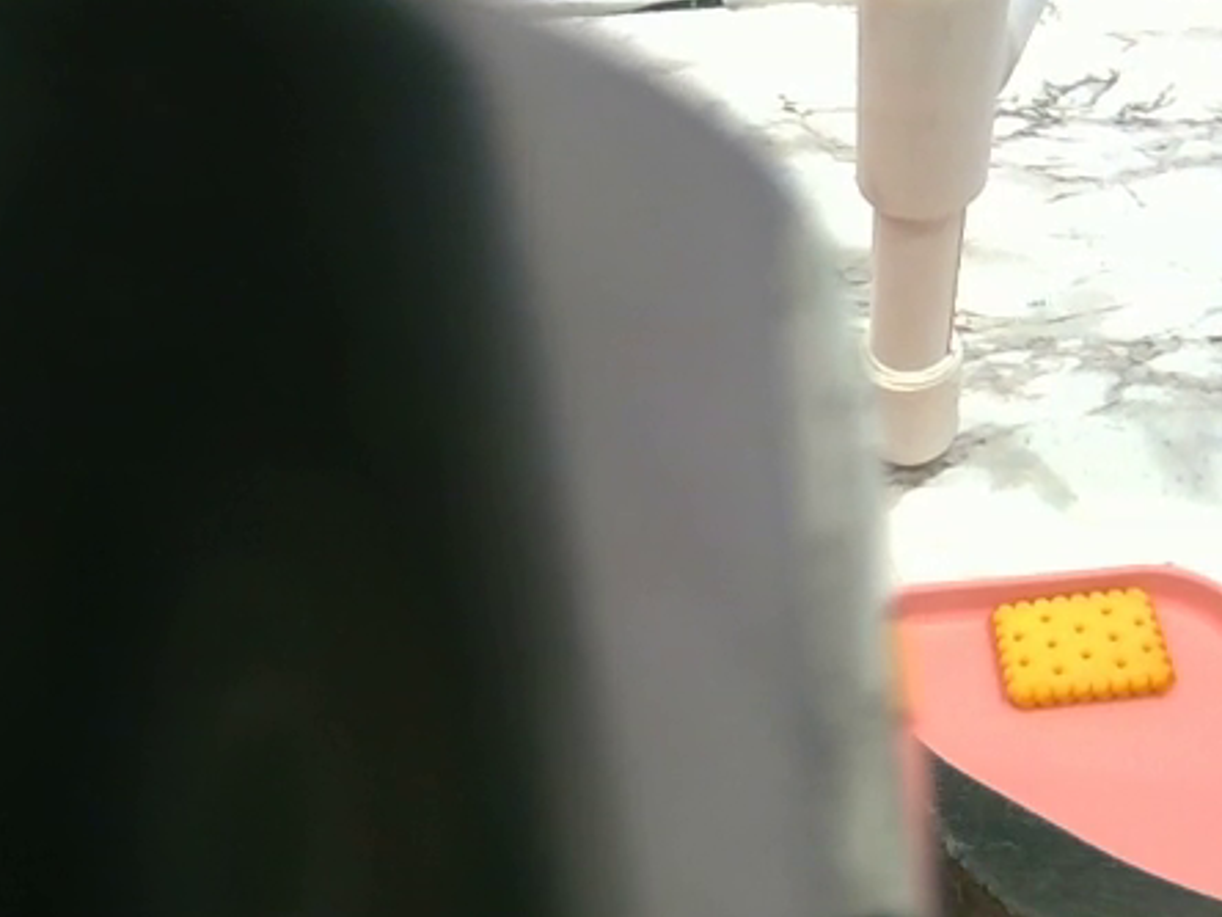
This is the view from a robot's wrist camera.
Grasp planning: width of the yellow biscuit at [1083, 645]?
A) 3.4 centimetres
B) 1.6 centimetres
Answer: A)
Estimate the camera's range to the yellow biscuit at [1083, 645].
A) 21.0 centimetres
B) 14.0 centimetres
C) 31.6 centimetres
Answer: C)
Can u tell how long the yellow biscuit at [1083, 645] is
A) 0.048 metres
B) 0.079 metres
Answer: A)
